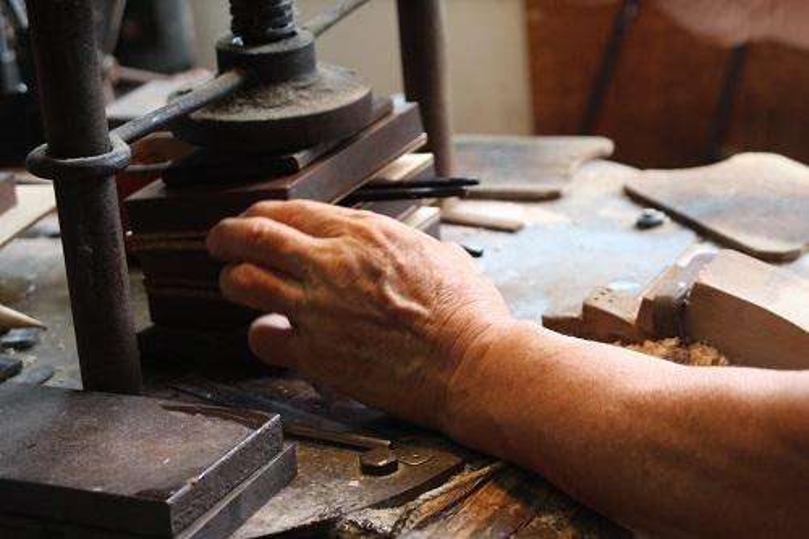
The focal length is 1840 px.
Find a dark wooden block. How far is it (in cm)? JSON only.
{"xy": [298, 185], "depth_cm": 116.6}
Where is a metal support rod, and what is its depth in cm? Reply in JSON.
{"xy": [182, 106], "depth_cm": 113.1}
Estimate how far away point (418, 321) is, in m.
1.10
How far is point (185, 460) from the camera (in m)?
1.01
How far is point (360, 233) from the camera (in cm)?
112.0
